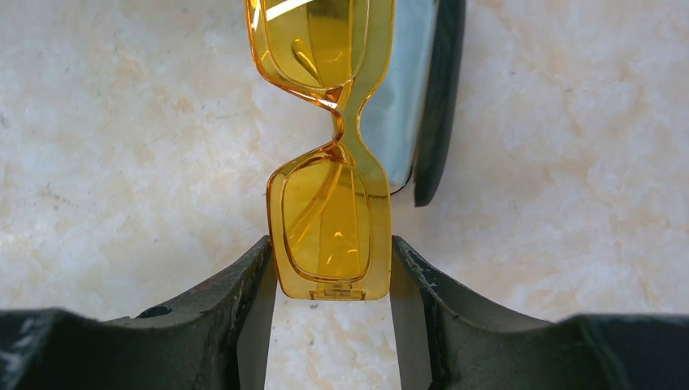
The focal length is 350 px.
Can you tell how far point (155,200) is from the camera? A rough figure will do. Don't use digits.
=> Twenty-seven centimetres.
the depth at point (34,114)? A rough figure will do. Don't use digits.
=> Twenty-six centimetres.
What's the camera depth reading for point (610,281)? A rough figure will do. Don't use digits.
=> Twenty-eight centimetres.
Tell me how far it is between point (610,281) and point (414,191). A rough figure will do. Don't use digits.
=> Eighteen centimetres.
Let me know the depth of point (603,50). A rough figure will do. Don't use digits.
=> Twenty-seven centimetres.
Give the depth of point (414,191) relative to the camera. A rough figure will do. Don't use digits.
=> Twenty-seven centimetres.
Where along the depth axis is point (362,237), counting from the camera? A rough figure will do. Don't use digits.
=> Thirteen centimetres.
